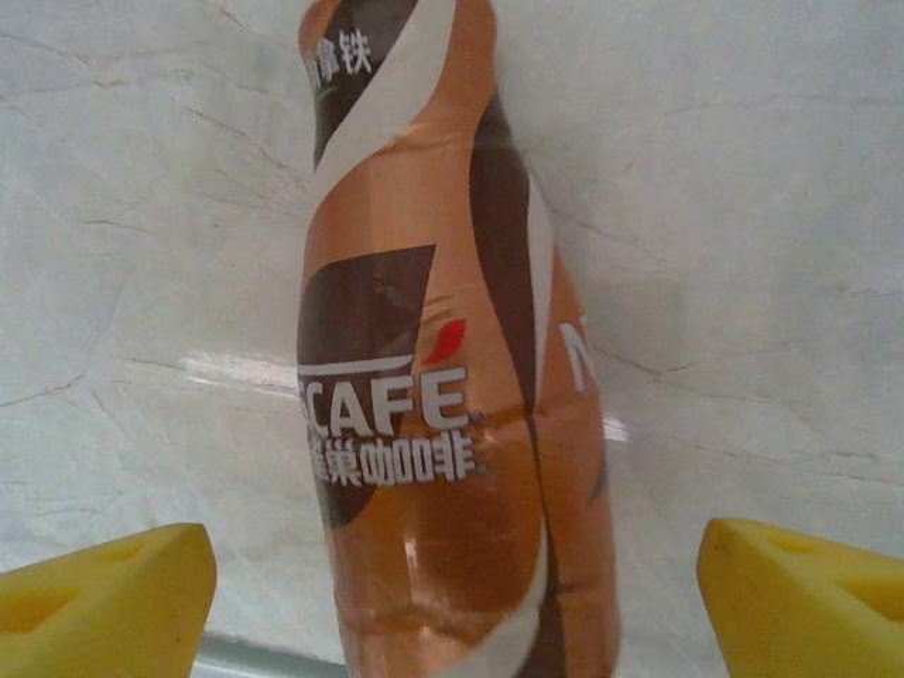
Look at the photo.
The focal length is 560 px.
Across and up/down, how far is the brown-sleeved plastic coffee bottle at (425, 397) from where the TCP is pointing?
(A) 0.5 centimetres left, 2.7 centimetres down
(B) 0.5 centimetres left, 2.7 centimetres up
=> B
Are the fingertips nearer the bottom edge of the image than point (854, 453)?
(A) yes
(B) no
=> A
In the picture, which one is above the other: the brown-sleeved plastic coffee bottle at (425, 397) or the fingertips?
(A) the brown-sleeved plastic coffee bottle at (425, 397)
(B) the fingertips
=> A
